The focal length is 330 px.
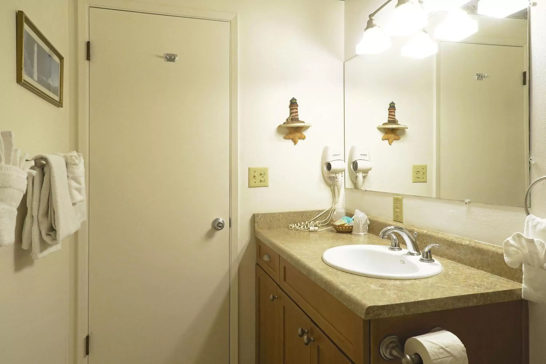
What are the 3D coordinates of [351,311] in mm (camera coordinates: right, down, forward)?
(218, 361, 904)

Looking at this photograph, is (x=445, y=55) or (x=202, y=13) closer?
(x=445, y=55)

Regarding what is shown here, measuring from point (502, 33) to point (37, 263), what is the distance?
5.99ft

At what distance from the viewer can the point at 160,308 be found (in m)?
1.73

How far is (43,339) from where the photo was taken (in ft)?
4.14

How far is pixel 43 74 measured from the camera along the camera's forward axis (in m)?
1.26

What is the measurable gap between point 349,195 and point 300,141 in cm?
45

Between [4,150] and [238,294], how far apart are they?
1.36 metres

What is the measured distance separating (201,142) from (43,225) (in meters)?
0.90

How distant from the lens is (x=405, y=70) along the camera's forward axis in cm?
156

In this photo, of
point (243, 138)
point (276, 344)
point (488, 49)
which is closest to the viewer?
point (488, 49)

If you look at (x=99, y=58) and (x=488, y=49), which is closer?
(x=488, y=49)

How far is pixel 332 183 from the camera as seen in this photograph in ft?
6.53

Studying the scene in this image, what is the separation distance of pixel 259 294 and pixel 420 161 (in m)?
1.09

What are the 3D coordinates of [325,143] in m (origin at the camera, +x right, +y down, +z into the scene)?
(0.32, -0.24, 2.00)

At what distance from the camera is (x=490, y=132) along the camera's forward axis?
1119mm

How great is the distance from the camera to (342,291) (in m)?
0.92

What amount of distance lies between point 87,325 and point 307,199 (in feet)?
4.39

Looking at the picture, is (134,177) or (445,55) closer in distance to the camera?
(445,55)

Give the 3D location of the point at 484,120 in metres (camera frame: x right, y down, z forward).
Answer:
(0.74, -0.21, 1.14)

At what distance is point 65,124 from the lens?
1.56m

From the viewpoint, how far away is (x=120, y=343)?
1680mm

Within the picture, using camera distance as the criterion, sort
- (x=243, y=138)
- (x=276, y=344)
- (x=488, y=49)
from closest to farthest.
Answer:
(x=488, y=49) < (x=276, y=344) < (x=243, y=138)
